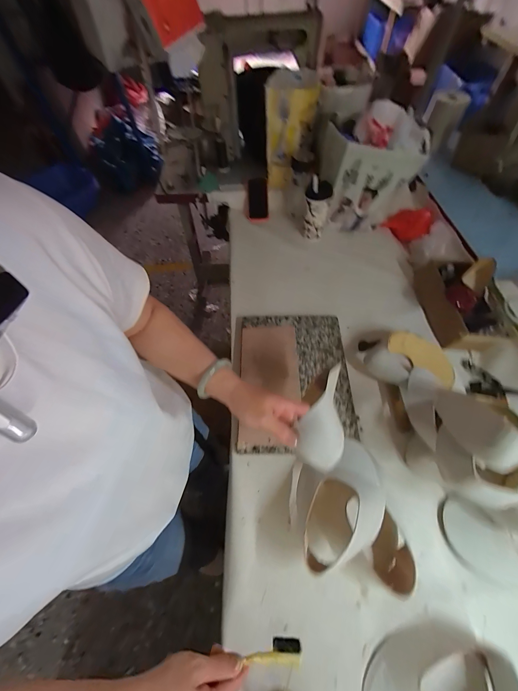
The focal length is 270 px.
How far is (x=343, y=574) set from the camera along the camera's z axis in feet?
1.702

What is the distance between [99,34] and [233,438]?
111.9 centimetres

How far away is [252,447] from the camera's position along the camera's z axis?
61.1cm

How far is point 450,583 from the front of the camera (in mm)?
503

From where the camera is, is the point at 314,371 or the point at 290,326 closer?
the point at 314,371

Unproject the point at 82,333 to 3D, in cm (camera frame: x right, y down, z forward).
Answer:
(-14.2, -1.0, 21.6)

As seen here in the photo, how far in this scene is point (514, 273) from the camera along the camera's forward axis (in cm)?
79.7

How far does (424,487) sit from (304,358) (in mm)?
385

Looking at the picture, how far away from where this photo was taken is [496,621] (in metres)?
0.471

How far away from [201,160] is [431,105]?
1.006 metres

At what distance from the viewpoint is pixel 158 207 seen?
96.66 inches

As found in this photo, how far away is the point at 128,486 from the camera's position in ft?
0.882

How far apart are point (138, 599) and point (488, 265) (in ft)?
5.513

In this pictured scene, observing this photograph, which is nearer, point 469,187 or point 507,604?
point 507,604

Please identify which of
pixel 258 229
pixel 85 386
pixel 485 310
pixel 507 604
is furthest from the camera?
pixel 258 229

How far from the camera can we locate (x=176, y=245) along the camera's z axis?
210.2 cm

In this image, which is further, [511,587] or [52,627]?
[52,627]

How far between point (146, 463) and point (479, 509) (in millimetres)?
618

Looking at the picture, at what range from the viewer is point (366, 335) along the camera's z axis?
30.08 inches

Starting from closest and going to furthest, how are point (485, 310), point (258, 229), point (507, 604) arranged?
point (507, 604)
point (485, 310)
point (258, 229)

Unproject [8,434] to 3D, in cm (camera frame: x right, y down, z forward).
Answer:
(-15.3, 5.4, 16.4)

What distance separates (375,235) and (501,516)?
883 mm

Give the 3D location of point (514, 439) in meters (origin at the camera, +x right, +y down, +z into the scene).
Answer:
(0.366, 0.135, 0.386)
